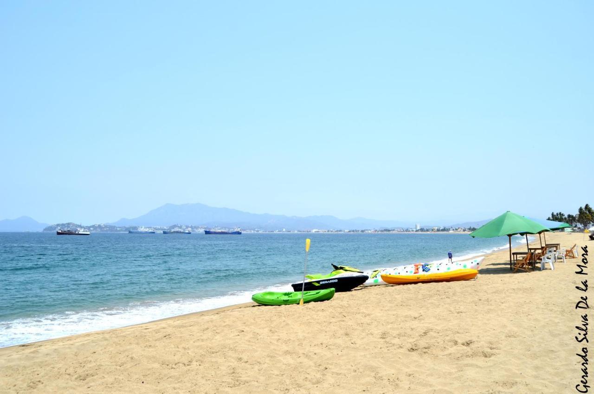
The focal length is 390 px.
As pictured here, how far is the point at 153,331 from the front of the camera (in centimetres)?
890

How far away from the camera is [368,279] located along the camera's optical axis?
14.8 m

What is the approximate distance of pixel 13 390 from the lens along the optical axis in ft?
20.3

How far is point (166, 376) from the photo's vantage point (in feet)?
20.1

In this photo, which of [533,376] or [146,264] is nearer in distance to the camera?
[533,376]

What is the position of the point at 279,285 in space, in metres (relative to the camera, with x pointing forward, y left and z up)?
(18.73, 0.85, -4.20)

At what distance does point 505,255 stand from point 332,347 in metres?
24.8

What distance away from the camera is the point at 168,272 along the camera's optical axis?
83.0 ft

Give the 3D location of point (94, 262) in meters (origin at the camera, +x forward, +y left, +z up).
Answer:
(33.22, 17.04, -5.54)

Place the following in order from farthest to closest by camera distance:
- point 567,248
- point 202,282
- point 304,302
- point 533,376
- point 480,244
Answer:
1. point 480,244
2. point 567,248
3. point 202,282
4. point 304,302
5. point 533,376

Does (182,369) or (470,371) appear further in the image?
(182,369)

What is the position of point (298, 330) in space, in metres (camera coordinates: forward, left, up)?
(8.24, -0.02, -2.79)

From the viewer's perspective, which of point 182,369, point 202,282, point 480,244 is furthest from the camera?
point 480,244

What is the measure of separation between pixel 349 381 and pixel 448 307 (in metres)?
4.85

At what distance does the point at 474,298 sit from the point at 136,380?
8348mm

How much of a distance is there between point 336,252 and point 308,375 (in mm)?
42820

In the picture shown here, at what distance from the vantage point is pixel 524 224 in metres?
15.0

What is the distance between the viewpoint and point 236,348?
7234 mm

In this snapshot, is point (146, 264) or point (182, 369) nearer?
point (182, 369)

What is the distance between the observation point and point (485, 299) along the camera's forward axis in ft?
33.0

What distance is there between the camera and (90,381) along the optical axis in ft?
20.5

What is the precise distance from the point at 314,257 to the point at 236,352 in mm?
34269

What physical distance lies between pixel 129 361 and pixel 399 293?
822cm
